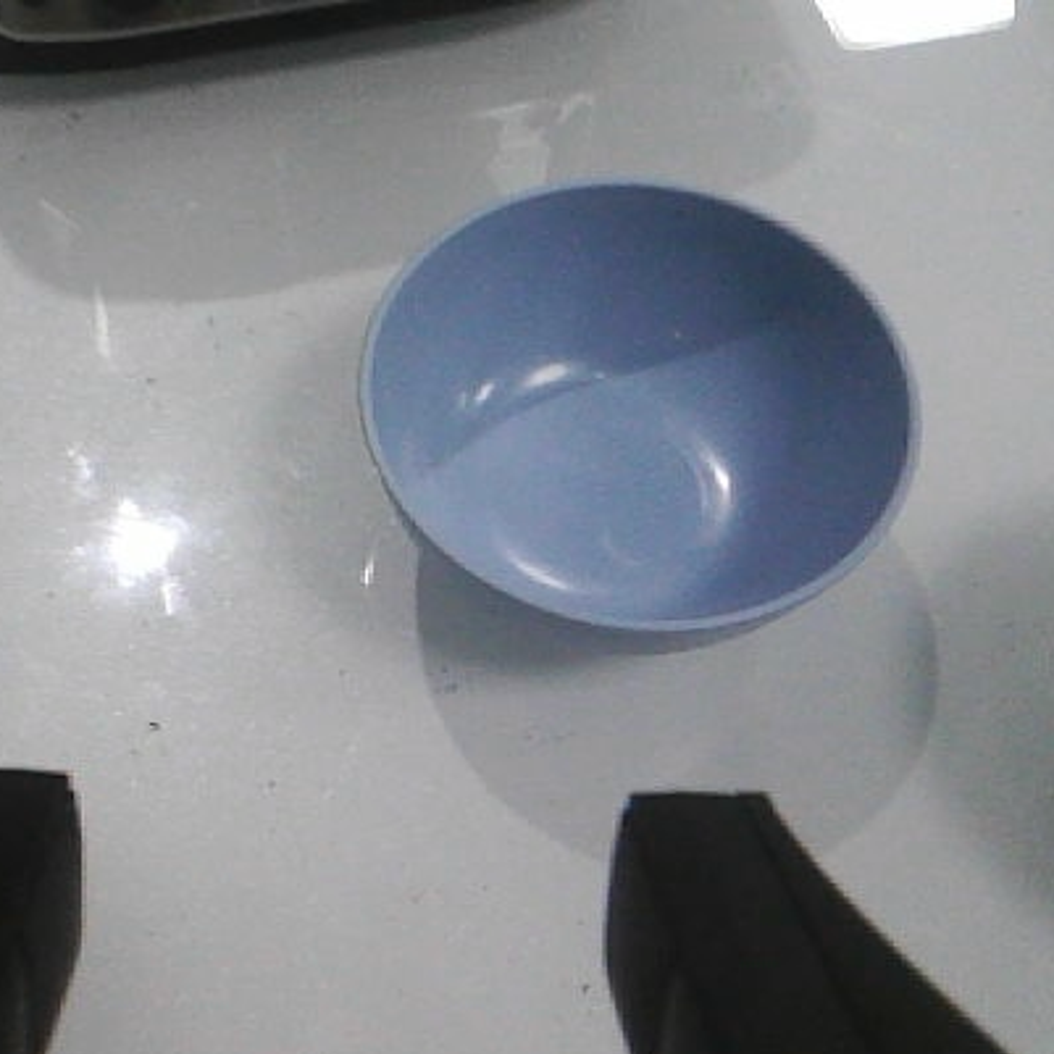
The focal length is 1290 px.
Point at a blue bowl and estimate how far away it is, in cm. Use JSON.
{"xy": [640, 398], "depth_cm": 37.0}
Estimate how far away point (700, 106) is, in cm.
43.1
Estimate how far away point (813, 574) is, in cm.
30.2
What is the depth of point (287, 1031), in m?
0.30
